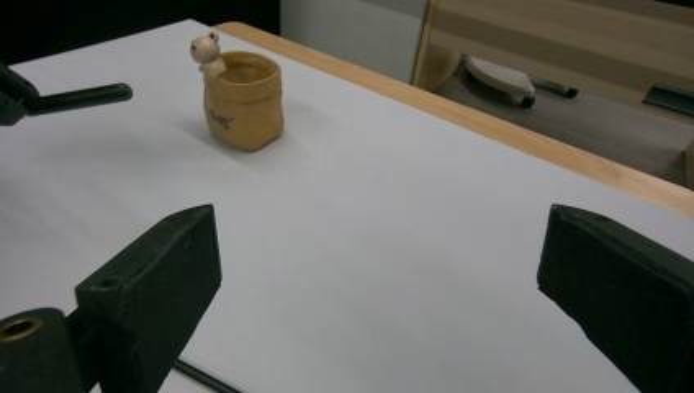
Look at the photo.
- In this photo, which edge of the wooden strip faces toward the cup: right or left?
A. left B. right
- A
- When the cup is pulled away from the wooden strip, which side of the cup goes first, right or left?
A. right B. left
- B
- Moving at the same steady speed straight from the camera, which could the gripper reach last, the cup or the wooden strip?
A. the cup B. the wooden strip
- B
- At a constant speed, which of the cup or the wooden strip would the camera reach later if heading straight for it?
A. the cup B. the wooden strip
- B
